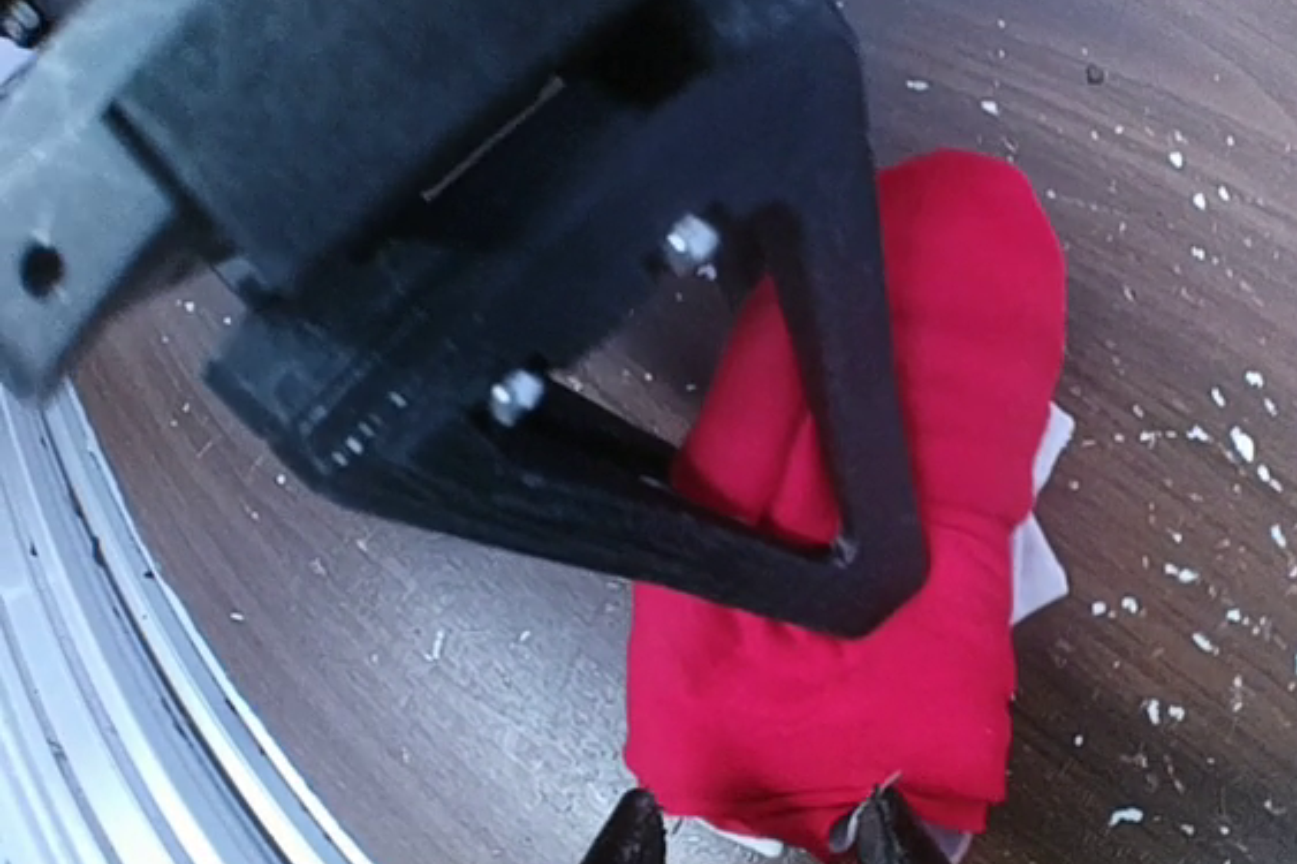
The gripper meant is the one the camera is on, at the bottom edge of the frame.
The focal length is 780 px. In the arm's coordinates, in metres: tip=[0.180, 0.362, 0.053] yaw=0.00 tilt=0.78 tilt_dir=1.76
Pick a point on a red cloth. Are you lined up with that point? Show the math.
Red cloth: pixel (770, 726)
Where the gripper would land if lowered vertically: (778, 807)
Error right in the image ≈ 0.000 m
Error up in the image ≈ 0.013 m
Image right, in the arm's axes = (cos(yaw), sin(yaw)) = (cos(0.00), sin(0.00)) = (1.000, 0.000)
Image up, in the arm's axes = (-sin(yaw), cos(yaw)) = (0.000, 1.000)
Move = error right × image right + error up × image up = 0.000 × (1.000, 0.000) + 0.013 × (0.000, 1.000) = (0.000, 0.013) m
Goal = tip + move = (0.180, 0.362) + (0.000, 0.013) = (0.180, 0.375) m
Length of the move = √(0.000² + 0.013²) = 0.013 m
Lined up (within 0.02 m)? 0.013 < 0.02, so yes
